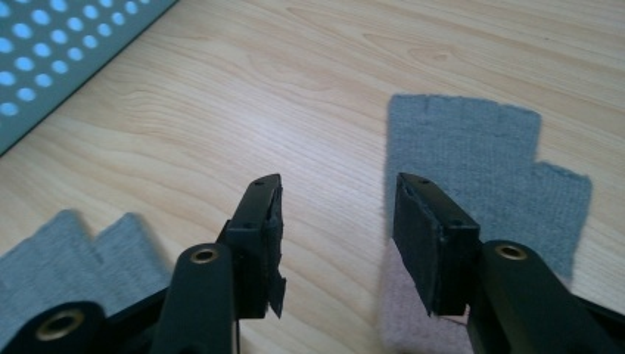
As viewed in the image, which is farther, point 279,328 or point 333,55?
point 333,55

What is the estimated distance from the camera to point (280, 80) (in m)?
0.240

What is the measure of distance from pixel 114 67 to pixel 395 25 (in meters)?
0.236

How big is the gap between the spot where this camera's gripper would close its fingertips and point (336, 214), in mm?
75

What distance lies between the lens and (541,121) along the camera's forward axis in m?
0.200

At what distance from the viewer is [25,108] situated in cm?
22.9

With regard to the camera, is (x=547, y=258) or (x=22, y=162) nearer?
(x=547, y=258)

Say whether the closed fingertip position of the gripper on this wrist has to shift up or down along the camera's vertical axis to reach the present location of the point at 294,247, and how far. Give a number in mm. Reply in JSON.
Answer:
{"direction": "down", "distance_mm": 33}

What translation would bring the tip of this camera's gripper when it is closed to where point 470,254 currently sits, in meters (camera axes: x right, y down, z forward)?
(0.026, 0.011, -0.042)

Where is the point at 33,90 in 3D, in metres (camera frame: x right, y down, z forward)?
(-0.199, -0.061, 0.227)

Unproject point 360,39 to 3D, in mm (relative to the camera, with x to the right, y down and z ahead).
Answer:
(38, -109, 253)

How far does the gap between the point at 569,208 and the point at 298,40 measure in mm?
215

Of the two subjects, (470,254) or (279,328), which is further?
(279,328)

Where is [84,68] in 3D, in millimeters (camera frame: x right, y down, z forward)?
(-179, -85, 250)

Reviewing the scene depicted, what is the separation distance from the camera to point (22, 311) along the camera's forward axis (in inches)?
6.92

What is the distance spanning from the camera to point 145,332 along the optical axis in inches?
2.39

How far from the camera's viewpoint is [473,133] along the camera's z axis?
19.2 cm

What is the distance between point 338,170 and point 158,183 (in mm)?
117

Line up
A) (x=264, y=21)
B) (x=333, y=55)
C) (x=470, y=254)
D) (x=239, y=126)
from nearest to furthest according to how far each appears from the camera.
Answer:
(x=470, y=254) < (x=239, y=126) < (x=333, y=55) < (x=264, y=21)

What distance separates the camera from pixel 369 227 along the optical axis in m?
0.180

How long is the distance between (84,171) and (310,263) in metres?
0.170

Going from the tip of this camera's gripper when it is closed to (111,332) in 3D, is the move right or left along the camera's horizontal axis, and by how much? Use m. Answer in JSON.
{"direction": "left", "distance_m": 0.045}

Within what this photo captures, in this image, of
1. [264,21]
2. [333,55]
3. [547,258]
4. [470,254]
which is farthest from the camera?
[264,21]

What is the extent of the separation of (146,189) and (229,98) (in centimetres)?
8.7

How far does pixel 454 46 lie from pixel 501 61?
0.034 meters

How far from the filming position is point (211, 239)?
18.6 centimetres

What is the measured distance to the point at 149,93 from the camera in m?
0.249
